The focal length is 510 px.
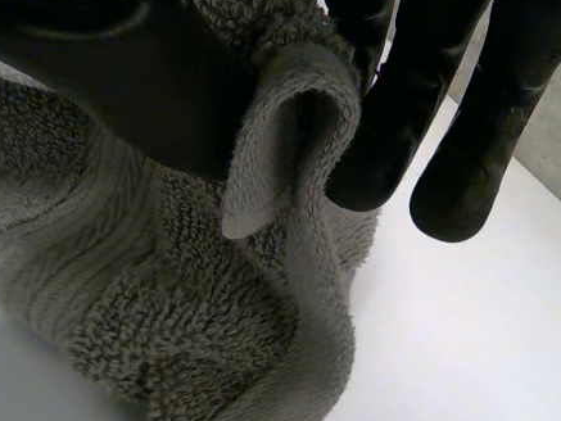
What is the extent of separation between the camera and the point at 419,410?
20.6 cm

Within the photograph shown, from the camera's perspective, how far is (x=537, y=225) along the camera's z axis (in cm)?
47.3

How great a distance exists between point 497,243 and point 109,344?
1.070 feet

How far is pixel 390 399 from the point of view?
201 millimetres

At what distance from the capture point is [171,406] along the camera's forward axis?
5.10 inches

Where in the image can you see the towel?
(139, 276)

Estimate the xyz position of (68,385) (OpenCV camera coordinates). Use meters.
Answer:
(-0.058, 0.048, 0.137)

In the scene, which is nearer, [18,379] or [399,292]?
[18,379]

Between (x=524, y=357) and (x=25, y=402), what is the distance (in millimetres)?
260

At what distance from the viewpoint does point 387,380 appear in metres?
0.208

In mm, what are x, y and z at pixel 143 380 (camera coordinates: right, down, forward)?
(-36, 45, 132)

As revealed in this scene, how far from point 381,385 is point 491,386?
0.078 meters

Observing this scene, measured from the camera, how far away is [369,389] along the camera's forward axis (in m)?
0.199

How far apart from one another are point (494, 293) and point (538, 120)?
0.355 m

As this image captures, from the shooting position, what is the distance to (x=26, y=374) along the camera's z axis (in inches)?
5.28

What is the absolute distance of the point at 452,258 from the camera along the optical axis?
1.039 ft
